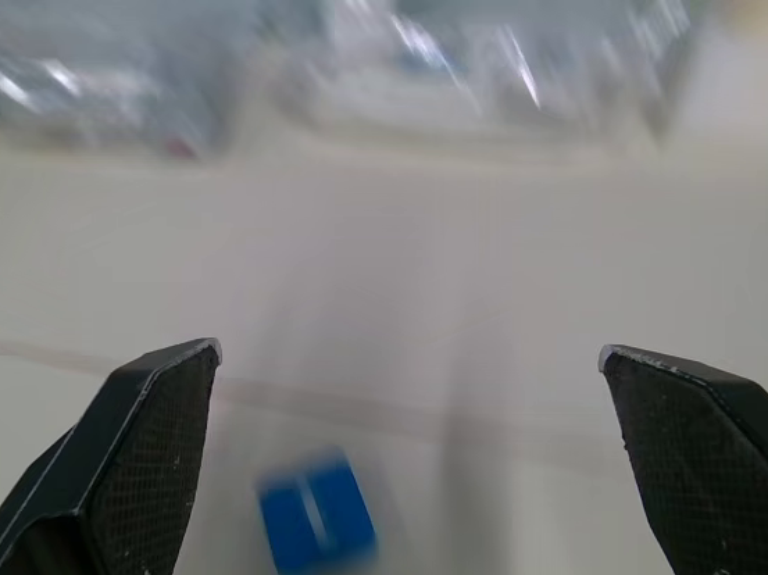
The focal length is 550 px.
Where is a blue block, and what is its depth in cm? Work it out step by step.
Pixel: (317, 521)
Endpoints: (268, 537), (364, 503)
Span in pixels = √((364 - 268)² + (537 - 503)²) = 102 px
True span ≈ 2.7 cm
Depth = focal length × true span / span in pixels = 550 × 2.7 / 102 = 14.6 cm
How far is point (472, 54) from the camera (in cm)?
26.1
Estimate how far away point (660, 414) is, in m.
0.08
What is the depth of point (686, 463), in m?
0.07
